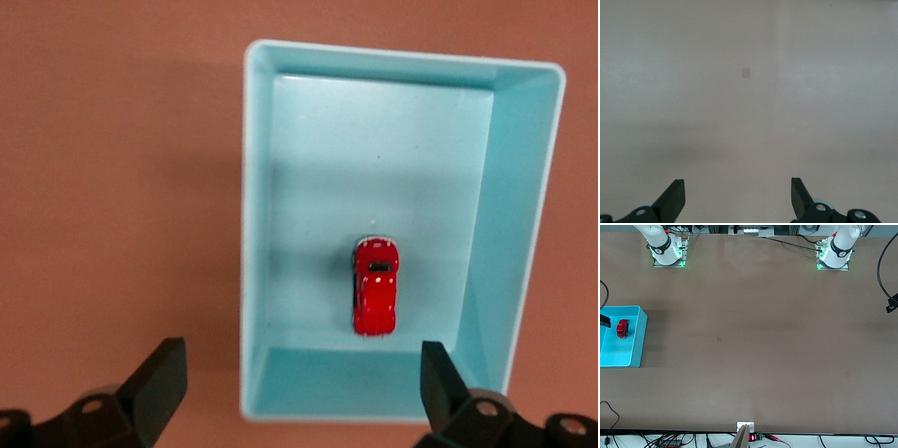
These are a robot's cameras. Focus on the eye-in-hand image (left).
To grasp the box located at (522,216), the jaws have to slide right.
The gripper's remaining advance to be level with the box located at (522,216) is 7in.
